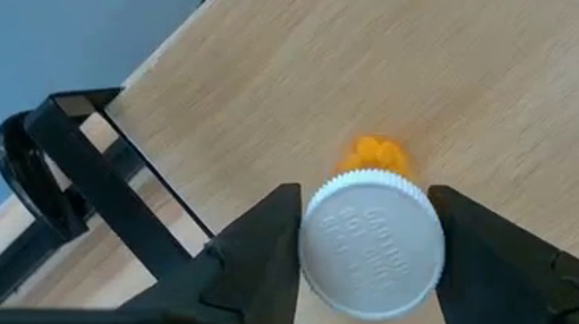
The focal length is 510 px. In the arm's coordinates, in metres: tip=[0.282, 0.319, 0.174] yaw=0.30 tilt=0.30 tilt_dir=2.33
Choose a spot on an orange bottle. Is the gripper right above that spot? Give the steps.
Orange bottle: pixel (369, 242)
Where the gripper would land: (373, 210)
Gap right in the picture ≈ 0.000 m
Gap up in the picture ≈ -0.001 m
Picture right, in the arm's axes = (cos(yaw), sin(yaw)) = (cos(0.30), sin(0.30)) = (0.955, 0.296)
Picture up, in the arm's axes = (-sin(yaw), cos(yaw)) = (-0.296, 0.955)
Move = gap right × picture right + gap up × picture up = 0.000 × (0.955, 0.296) + (-0.001) × (-0.296, 0.955) = (0.000, -0.001) m
Target = tip + move = (0.282, 0.319) + (0.000, -0.001) = (0.282, 0.318) m
Length of the move = √(0.000² + (-0.001)²) = 0.001 m
Lined up (within 0.02 m)? 0.001 < 0.02, so yes
